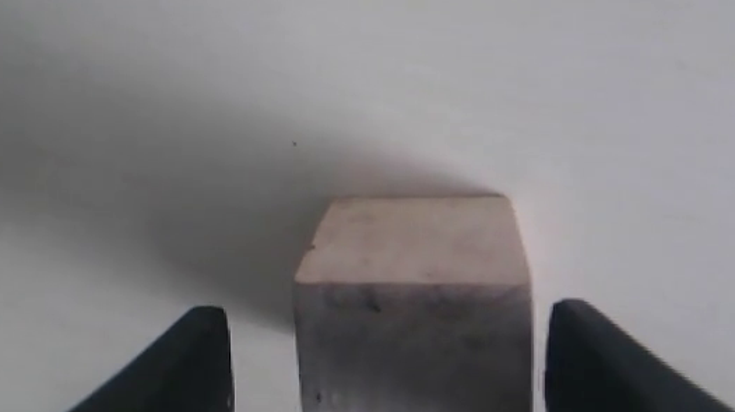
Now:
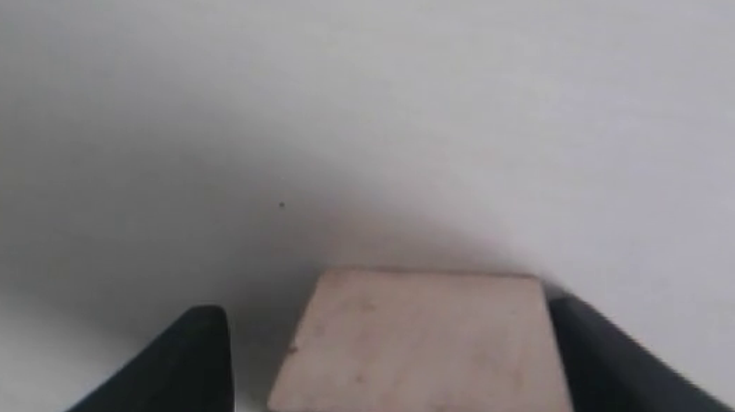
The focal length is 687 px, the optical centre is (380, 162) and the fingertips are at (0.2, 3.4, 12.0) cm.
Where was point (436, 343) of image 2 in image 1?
[426, 239]
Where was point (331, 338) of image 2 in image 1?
[342, 239]
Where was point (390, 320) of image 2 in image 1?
[389, 226]
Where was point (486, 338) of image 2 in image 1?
[466, 233]
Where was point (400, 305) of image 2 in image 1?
[396, 217]
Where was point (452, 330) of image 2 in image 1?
[437, 231]
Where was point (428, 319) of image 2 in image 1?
[418, 225]
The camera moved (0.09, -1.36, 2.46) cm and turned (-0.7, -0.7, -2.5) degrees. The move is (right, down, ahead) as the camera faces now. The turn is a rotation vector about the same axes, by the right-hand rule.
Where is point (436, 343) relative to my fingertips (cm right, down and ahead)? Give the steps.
In image 1: (426, 239)
Lens distortion: small
With the camera's turn undone = (426, 239) rotated by (0.7, 0.7, 2.5) degrees = (431, 233)
Parallax in y = 233 − 343 = -110 px
Pixels from centre = 233 − 162 = 71 px
Depth = (focal length × move down − pixels from centre × move ahead) ÷ parallax = (687 × (-1.36) − 71 × 2.46) ÷ (-110) = (-934.32 − 174.66) ÷ (-110) = -1108.98 ÷ (-110) = 10.1 cm
Right of the camera = (x − centre x) × depth ÷ focal length = (436 − 380) × 10.1 ÷ 687 = 0.8 cm
Down from the camera = (y − centre y) × depth ÷ focal length = (343 − 162) × 10.1 ÷ 687 = 2.7 cm
From the fingertips = (right, down, depth) − fingertips = (0.8, 2.7, 10.1) − (0.2, 3.4, 12.0) = (0.6, -0.7, -1.9) cm
Is that point where the fingertips would close? maybe
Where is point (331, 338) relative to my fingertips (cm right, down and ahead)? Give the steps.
In image 1: (342, 239)
Lens distortion: small
With the camera's turn undone = (342, 239) rotated by (0.7, 0.7, 2.5) degrees = (347, 229)
Parallax in y = 229 − 338 = -109 px
Pixels from centre = 229 − 162 = 67 px
Depth = (focal length × move down − pixels from centre × move ahead) ÷ parallax = (687 × (-1.36) − 67 × 2.46) ÷ (-109) = (-934.32 − 164.82) ÷ (-109) = -1099.14 ÷ (-109) = 10.1 cm
Right of the camera = (x − centre x) × depth ÷ focal length = (331 − 380) × 10.1 ÷ 687 = -0.7 cm
Down from the camera = (y − centre y) × depth ÷ focal length = (338 − 162) × 10.1 ÷ 687 = 2.6 cm
From the fingertips = (right, down, depth) − fingertips = (-0.7, 2.6, 10.1) − (0.2, 3.4, 12.0) = (-0.9, -0.8, -1.9) cm
Is that point where the fingertips would close? maybe
